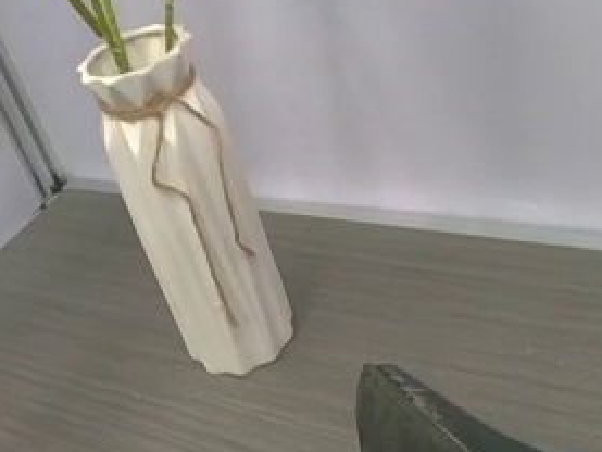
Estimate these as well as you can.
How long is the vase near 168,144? around 0.244 m
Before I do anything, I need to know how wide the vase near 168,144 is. around 0.074 m
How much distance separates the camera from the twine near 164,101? around 0.492 m
